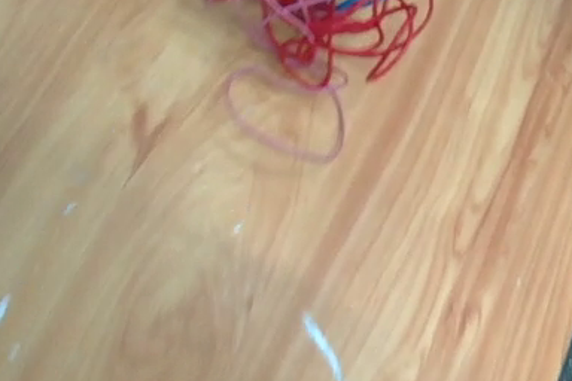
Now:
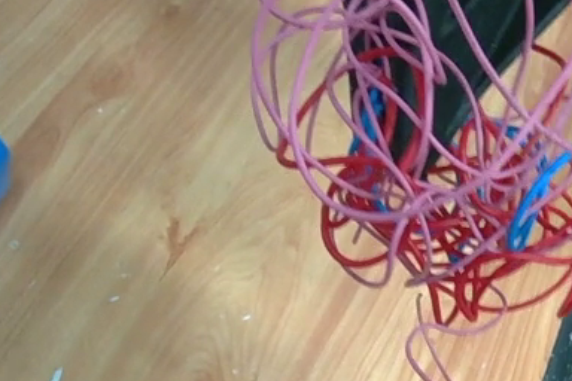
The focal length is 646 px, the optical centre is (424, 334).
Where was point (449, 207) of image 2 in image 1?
moved
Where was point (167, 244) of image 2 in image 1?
[132, 138]
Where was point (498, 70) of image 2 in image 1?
moved
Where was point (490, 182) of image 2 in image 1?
moved
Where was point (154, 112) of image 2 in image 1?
out of view
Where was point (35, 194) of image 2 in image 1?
out of view
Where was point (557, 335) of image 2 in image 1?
out of view
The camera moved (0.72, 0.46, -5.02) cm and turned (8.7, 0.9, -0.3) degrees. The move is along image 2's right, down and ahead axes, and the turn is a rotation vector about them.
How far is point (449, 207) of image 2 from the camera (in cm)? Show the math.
Match in image 1: it moved, so can't triangulate
Depth ≈ 14.0 cm
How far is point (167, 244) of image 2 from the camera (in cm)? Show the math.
Match in image 1: (132, 138)
Lens distortion: small
With the camera's turn undone = (132, 138) rotated by (-8.7, -0.9, 0.3) degrees = (131, 239)
Parallax in x = 131 - 167 = -36 px
Pixels from centre = 131 - 424 = -293 px
Depth = (focal length × move right - pixels from centre × move ahead) / parallax = (646 × 0.72 - (-293) × (-5.02)) / (-36) = (465.12 - 1470.86) / (-36) = -1005.74 / (-36) = 27.9 cm
